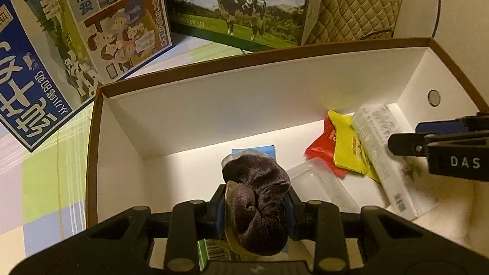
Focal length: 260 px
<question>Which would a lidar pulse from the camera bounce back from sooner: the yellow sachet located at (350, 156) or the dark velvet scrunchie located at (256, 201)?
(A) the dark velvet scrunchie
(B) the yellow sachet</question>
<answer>(A)</answer>
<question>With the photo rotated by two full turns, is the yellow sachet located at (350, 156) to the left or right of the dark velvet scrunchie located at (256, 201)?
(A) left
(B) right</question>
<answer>(B)</answer>
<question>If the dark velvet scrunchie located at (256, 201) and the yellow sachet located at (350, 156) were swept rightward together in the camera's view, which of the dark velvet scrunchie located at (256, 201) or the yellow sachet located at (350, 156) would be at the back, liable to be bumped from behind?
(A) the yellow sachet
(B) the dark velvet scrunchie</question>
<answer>(B)</answer>
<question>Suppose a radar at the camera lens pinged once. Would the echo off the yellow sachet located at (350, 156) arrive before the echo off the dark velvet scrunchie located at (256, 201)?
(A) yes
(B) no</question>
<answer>(B)</answer>
